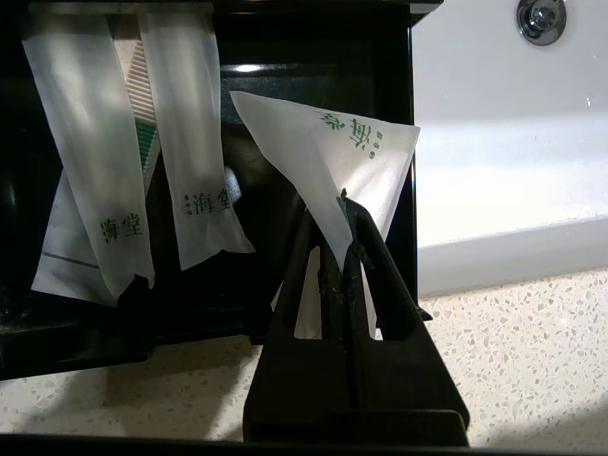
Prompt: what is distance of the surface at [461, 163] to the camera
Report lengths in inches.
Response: 15.4in

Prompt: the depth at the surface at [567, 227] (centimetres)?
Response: 39.9cm

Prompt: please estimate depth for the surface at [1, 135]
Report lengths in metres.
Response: 0.192m

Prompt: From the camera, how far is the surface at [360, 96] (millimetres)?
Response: 221mm

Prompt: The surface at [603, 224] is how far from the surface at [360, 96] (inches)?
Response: 12.9in

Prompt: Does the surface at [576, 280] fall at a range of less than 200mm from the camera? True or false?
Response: false

